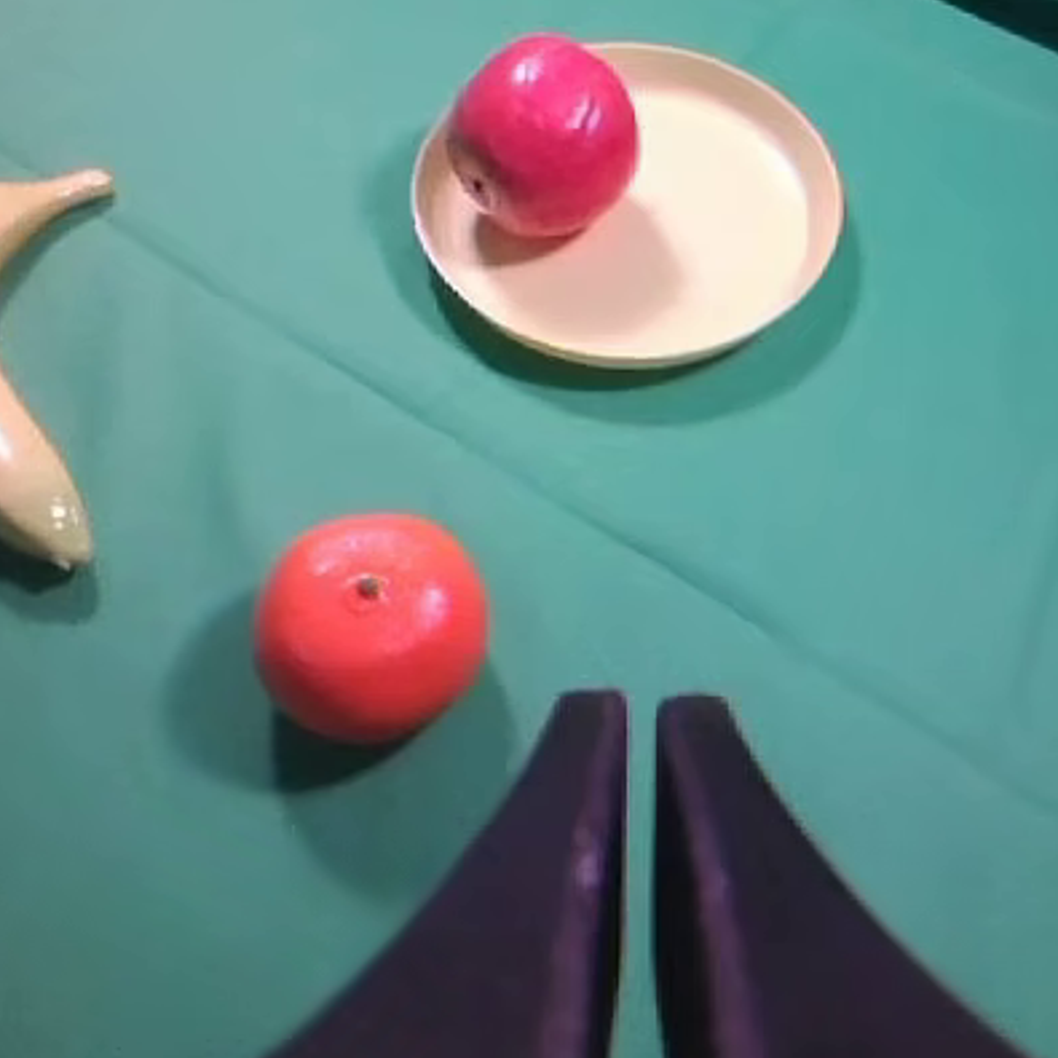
Seen from the camera, which is farther off, the plate or the apple at (542, 137)?
The plate.

Is the apple at (542, 137)'s width under 1.5 inches? (yes/no)
No.

